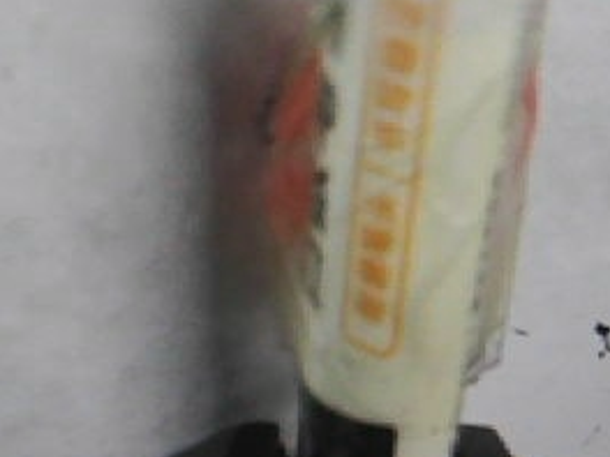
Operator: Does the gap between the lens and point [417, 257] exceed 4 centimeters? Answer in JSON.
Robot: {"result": true}
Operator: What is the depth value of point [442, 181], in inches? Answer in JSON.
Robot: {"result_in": 3.2}
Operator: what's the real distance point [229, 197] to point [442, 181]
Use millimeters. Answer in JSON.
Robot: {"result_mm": 30}
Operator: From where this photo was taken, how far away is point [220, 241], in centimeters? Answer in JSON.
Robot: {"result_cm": 10.9}
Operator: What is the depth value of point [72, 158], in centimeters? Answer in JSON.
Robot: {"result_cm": 9.8}
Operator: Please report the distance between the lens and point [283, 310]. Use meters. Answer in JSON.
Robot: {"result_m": 0.116}
